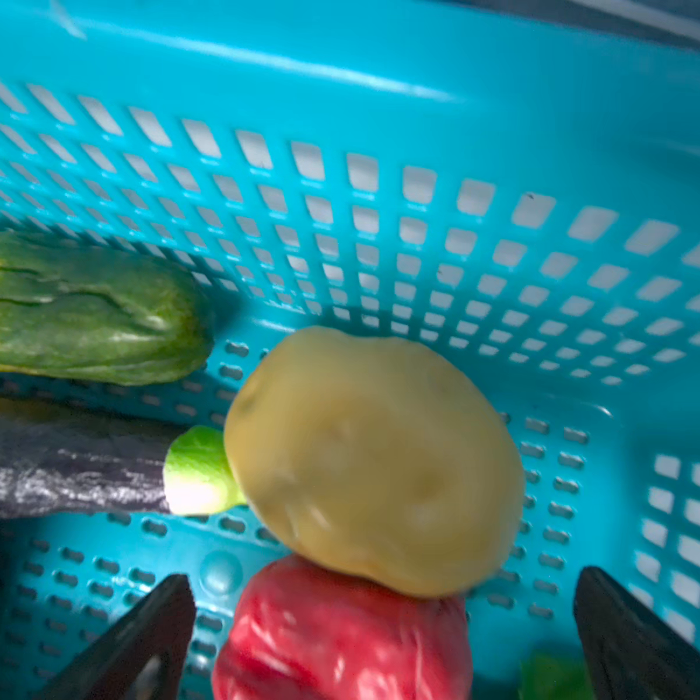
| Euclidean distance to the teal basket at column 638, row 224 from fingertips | 9.1 cm. |
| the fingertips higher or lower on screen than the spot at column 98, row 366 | Lower. |
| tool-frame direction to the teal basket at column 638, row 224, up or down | Up. |
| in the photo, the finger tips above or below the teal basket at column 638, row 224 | Below. |
